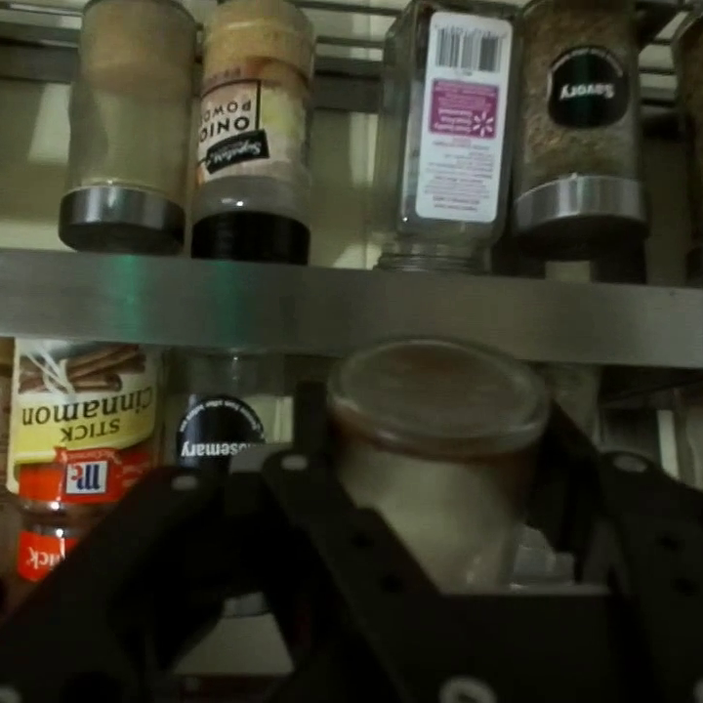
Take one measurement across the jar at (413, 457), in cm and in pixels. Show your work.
Real size ≈ 3.9 cm
Endpoints: (339, 441), (531, 484)
Size in pixels = √((531 - 339)² + (484 - 441)²) = 197 px
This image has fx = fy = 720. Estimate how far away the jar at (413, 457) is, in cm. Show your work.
Distance from the camera = focal length · real size / size in pixels = 720 · 3.9 / 197 = 14.3 cm
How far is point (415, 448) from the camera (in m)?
0.135
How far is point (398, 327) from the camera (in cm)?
20.1
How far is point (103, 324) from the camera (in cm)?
19.1
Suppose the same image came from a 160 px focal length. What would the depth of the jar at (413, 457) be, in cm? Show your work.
Distance from the camera = focal length · real size / size in pixels = 160 · 3.9 / 197 = 3.2 cm
